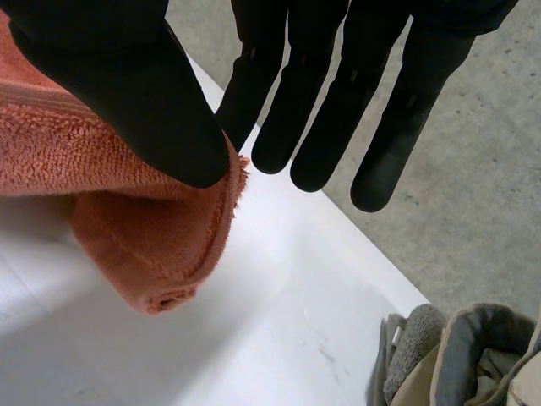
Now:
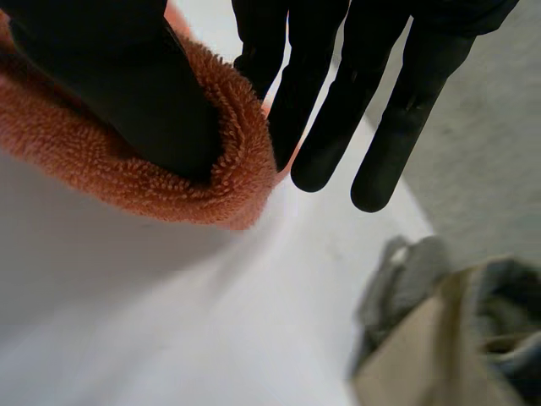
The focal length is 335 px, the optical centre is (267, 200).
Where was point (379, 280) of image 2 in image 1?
[382, 374]
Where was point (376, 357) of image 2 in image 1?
out of view
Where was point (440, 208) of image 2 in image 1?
[424, 273]
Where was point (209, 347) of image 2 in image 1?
out of view
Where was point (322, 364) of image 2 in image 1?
out of view
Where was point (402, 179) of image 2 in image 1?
[380, 251]
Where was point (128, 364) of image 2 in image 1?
out of view
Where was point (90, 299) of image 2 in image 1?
out of view
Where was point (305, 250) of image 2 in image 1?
[293, 361]
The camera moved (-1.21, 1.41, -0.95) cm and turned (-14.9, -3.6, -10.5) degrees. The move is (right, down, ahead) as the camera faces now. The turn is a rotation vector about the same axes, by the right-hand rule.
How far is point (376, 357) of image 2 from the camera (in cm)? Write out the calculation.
In image 1: out of view, so can't triangulate
Depth ≈ 24.4 cm
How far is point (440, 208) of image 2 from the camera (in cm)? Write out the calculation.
In image 1: (424, 273)
Lens distortion: small
Corrected for the turn = (424, 273) rotated by (14.9, 3.6, 10.5) degrees = (437, 215)
Shift in y = 215 − 208 = 7 px, too small to triangulate
Depth ≈ 63.0 cm
